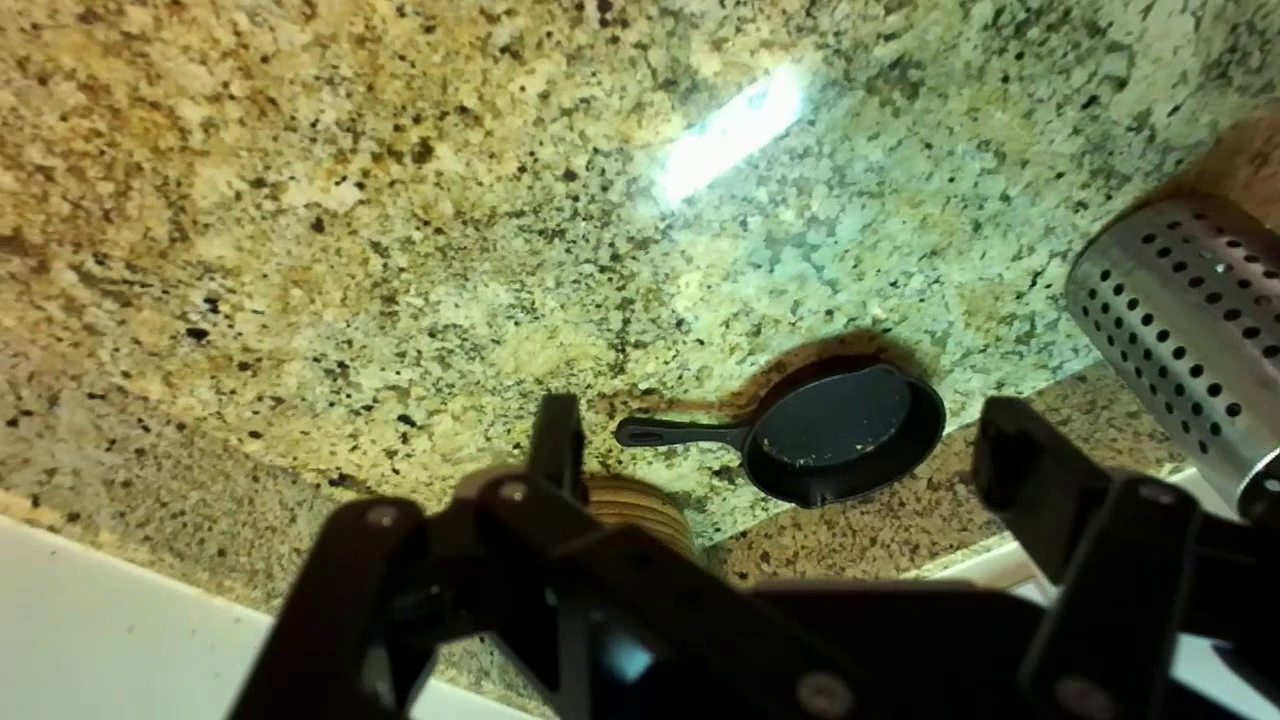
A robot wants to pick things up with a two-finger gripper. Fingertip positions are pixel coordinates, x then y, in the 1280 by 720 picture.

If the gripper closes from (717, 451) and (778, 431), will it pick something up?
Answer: Yes

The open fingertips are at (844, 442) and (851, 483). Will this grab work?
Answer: No

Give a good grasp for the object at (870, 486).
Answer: [[766, 365], [835, 416]]

